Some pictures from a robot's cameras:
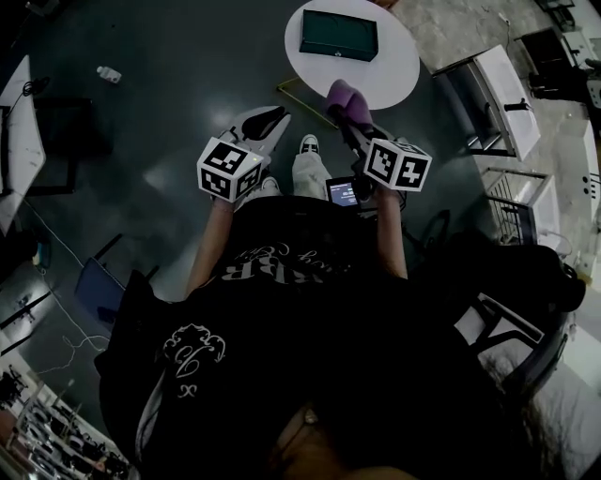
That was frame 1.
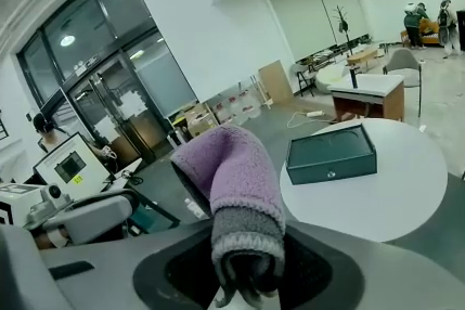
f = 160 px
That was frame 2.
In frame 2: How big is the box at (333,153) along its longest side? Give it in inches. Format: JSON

{"value_in": 9.1}

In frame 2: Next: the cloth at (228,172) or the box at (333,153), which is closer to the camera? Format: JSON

{"value": "cloth"}

